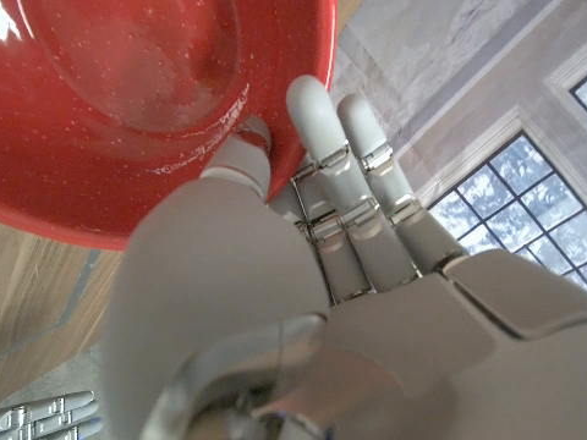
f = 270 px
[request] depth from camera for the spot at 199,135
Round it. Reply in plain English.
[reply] Along the camera's viewing axis, the spot at 199,135 is 18 cm out.
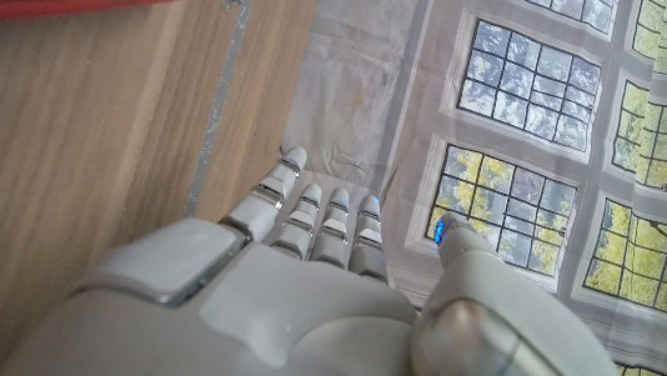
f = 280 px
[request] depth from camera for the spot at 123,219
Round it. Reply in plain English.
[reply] Along the camera's viewing axis, the spot at 123,219 is 17 cm out.
